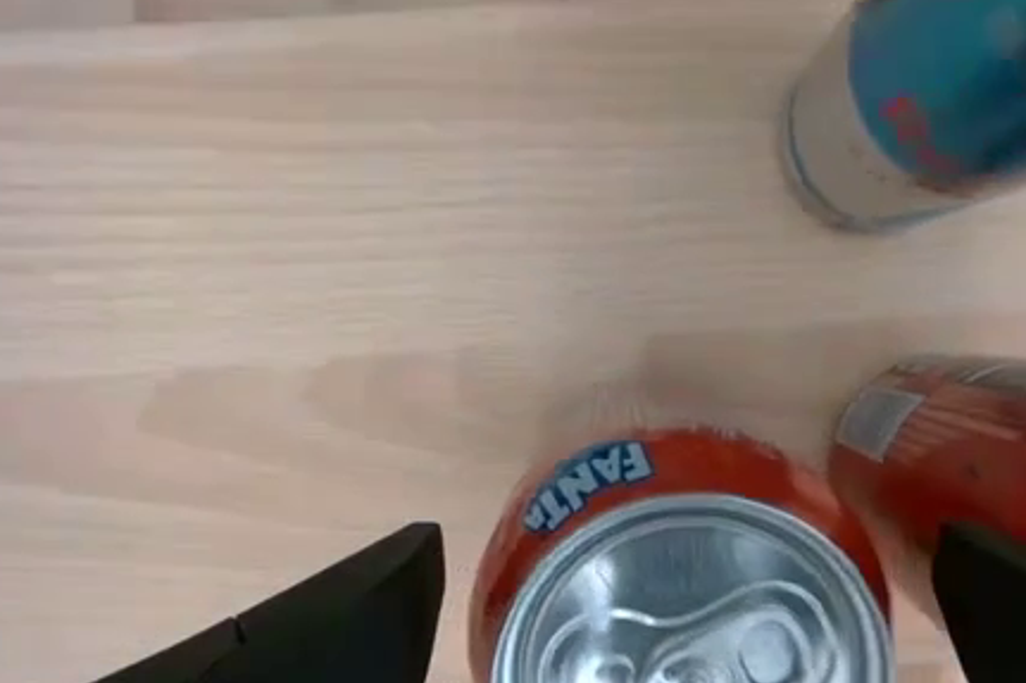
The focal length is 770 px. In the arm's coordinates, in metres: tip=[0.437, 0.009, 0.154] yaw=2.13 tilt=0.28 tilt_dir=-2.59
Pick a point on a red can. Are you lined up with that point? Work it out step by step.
Red can: pixel (682, 636)
Spot straight below the gripper: (700, 546)
Error right in the image ≈ -0.003 m
Error up in the image ≈ -0.007 m
Image right, in the arm's axes = (cos(yaw), sin(yaw)) = (cos(2.13), sin(2.13)) = (-0.531, 0.848)
Image up, in the arm's axes = (-sin(yaw), cos(yaw)) = (-0.848, -0.531)
Move = error right × image right + error up × image up = -0.003 × (-0.531, 0.848) + (-0.007) × (-0.848, -0.531) = (0.008, 0.001) m
New position = tip + move = (0.437, 0.009) + (0.008, 0.001) = (0.445, 0.010) m
Length of the move = √(0.008² + 0.001²) = 0.008 m
Lined up (within 0.02 m)? 0.008 < 0.02, so yes
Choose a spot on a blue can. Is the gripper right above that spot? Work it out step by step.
Blue can: pixel (977, 86)
Spot straight below the gripper: (700, 546)
Error right in the image ≈ 0.043 m
Error up in the image ≈ 0.067 m
Image right, in the arm's axes = (cos(yaw), sin(yaw)) = (cos(2.13), sin(2.13)) = (-0.531, 0.848)
Image up, in the arm's axes = (-sin(yaw), cos(yaw)) = (-0.848, -0.531)
Move = error right × image right + error up × image up = 0.043 × (-0.531, 0.848) + 0.067 × (-0.848, -0.531) = (-0.080, 0.001) m
New position = tip + move = (0.437, 0.009) + (-0.080, 0.001) = (0.357, 0.010) m
Length of the move = √((-0.080)² + 0.001²) = 0.080 m
Lined up (within 0.02 m)? 0.080 ≥ 0.02, so no
